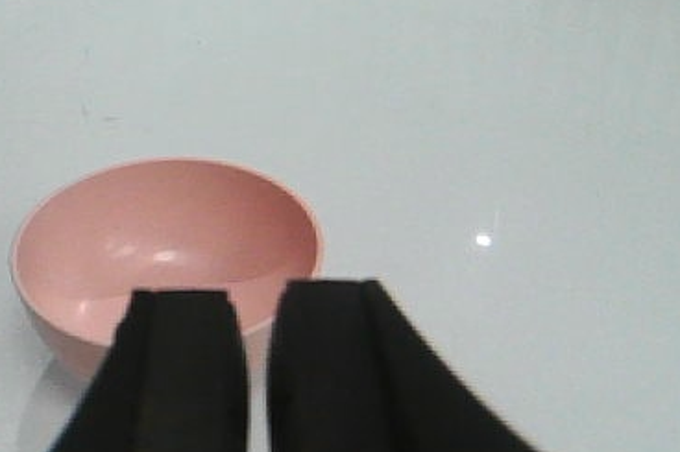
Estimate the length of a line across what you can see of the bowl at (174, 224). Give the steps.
True span ≈ 13.4 cm
Edges: (14, 275), (320, 255)
Apparent span = √((320 - 14)² + (275 - 255)²) = 307 px
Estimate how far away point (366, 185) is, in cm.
53.3
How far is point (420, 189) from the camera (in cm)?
52.9
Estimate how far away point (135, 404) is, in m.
0.088
